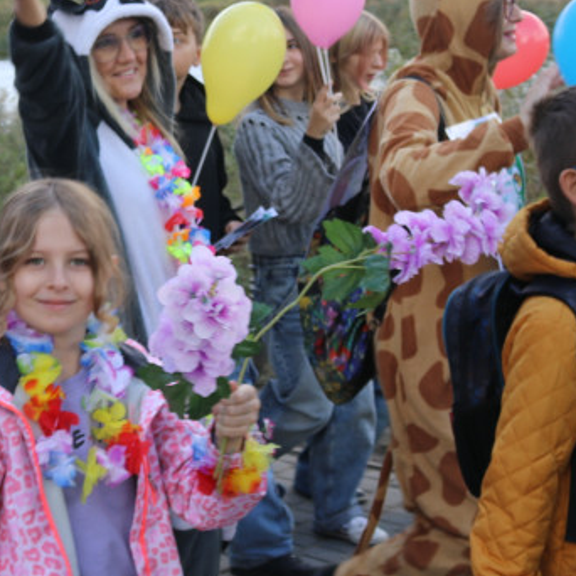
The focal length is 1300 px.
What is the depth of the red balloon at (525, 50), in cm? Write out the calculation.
Edge pixels: (535, 14), (499, 90)
Real size ≈ 32.3 cm
Apparent size = √((535 - 499)² + (90 - 14)²) = 84 px
Distance = focal length · real size / apparent size = 1300 · 32.3 / 84 = 499.9 cm
